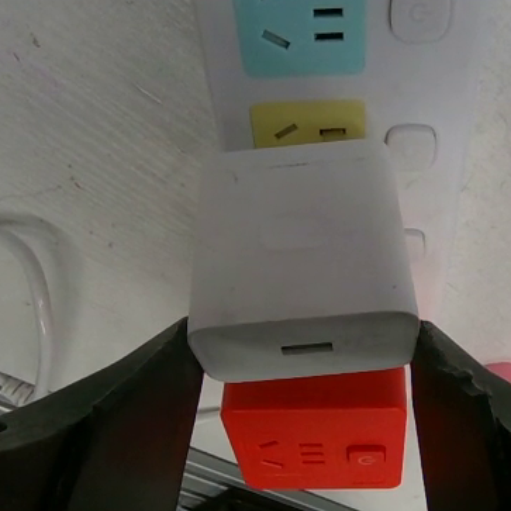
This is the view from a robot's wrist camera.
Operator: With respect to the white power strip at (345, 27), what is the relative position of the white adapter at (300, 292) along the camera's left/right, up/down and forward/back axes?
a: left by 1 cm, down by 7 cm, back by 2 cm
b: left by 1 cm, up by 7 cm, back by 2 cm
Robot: a
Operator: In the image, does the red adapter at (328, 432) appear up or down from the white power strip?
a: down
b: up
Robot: a
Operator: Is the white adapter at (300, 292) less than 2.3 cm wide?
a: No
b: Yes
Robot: a
